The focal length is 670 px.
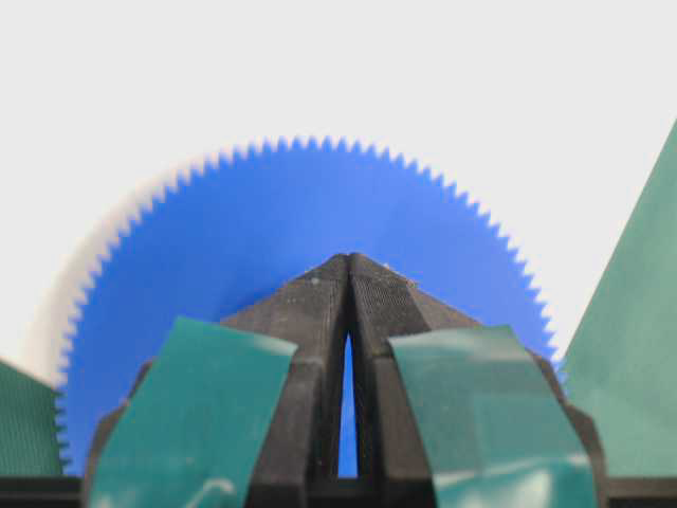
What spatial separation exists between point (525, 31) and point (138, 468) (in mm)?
191

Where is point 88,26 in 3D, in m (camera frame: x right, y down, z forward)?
(-0.070, -0.066, 0.198)

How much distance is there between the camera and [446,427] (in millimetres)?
69

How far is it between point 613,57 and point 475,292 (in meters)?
0.09

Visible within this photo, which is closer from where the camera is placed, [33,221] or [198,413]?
[198,413]

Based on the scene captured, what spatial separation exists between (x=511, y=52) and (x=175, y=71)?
0.10 metres

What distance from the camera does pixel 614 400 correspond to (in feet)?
0.75

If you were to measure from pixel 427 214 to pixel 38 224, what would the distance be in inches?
4.43

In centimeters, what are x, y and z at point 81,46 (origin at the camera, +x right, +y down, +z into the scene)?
(-7.2, -6.0, 19.8)

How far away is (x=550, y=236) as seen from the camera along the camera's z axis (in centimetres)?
20.8

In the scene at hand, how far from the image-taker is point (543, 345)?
19.6 cm

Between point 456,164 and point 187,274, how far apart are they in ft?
0.29

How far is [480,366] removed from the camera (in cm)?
7.9

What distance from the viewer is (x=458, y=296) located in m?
0.20

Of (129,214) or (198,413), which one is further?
(129,214)

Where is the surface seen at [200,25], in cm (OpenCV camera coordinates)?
(-3.8, -6.7, 20.2)

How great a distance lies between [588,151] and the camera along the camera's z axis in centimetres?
21.1

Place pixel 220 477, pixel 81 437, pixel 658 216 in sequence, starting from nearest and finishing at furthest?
pixel 220 477 < pixel 81 437 < pixel 658 216

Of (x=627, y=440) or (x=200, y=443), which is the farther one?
(x=627, y=440)

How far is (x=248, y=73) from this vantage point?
20.3cm

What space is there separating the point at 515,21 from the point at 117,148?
129 mm

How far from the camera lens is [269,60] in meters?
0.20

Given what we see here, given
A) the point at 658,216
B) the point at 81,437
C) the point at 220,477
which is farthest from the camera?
the point at 658,216
